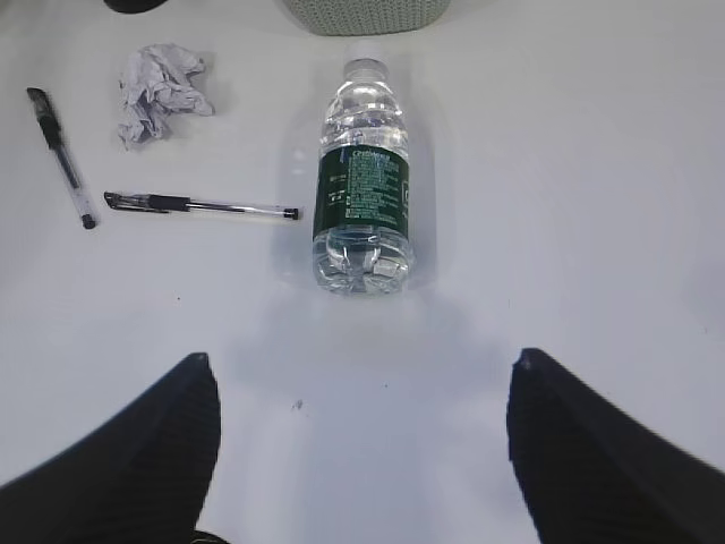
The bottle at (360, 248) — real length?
It measures roughly 177 millimetres.
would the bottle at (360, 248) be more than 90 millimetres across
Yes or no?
No
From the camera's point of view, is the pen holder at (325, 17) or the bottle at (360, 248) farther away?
the pen holder
